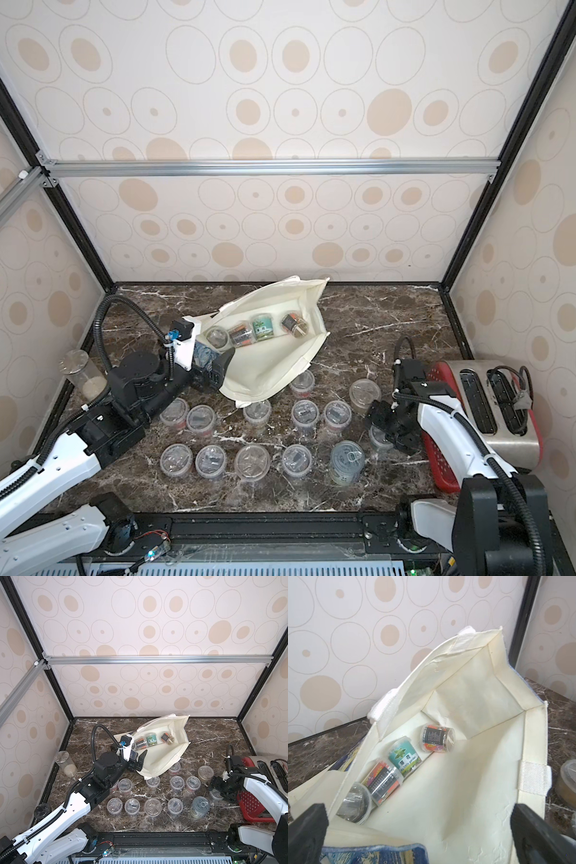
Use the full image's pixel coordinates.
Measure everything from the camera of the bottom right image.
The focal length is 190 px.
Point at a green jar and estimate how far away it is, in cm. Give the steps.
Pixel: (405, 756)
Endpoints: (394, 743), (415, 768)
Size in the image = √((415 - 394)² + (768 - 743)²) = 33 px
True size ≈ 6.8 cm
Distance from the camera = focal length · true size / size in the image = 190 · 6.8 / 33 = 39.2 cm
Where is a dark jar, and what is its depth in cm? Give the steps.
Pixel: (437, 738)
Endpoints: (421, 736), (454, 742)
Size in the image = √((454 - 421)² + (742 - 736)²) = 34 px
True size ≈ 7.7 cm
Distance from the camera = focal length · true size / size in the image = 190 · 7.7 / 34 = 43.0 cm
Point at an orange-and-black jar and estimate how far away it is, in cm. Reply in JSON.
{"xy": [383, 782], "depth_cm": 36.8}
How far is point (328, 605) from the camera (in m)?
0.445
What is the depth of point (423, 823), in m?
0.340
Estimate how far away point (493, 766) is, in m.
0.301
